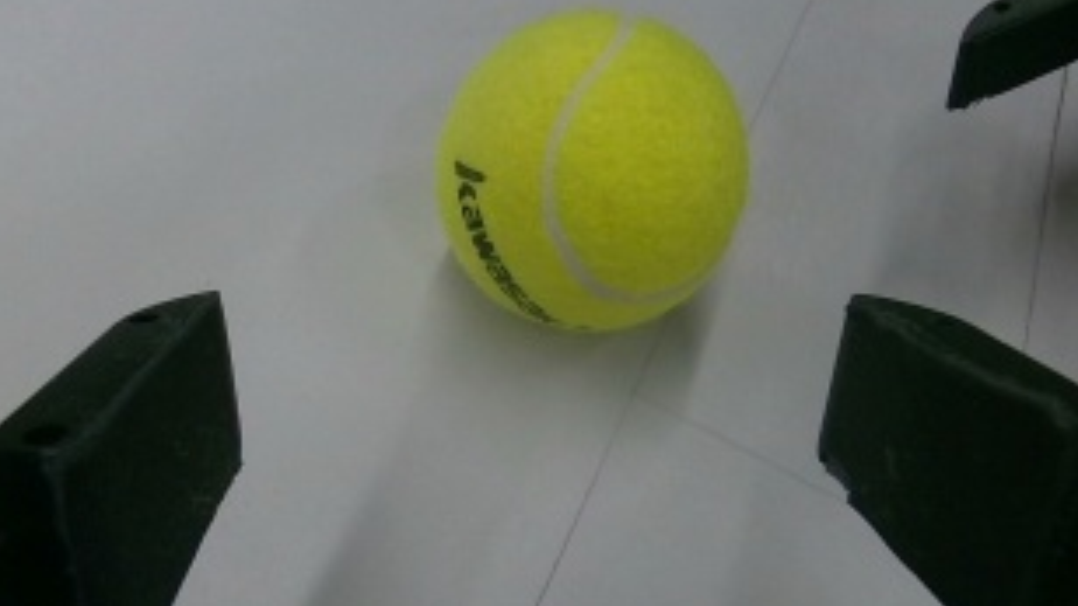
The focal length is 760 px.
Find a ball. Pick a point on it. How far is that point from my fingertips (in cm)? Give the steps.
Where the fingertips would meet: pixel (516, 370), depth ≈ 10.8 cm
Ball: pixel (600, 166), depth ≈ 13.7 cm
Forward = object depth - fingertip depth = 13.7 - 10.8 = 2.9 cm
Right of the fingertips ≈ 1.6 cm
Down from the fingertips ≈ -3.8 cm
Distance = sqrt(forward^2 + right^2 + down^2) = sqrt(2.9^2 + 1.6^2 + (-3.8)^2) = 5.0 cm
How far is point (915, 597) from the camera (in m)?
0.169
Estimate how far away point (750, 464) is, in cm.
17.9
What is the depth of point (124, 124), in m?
0.196
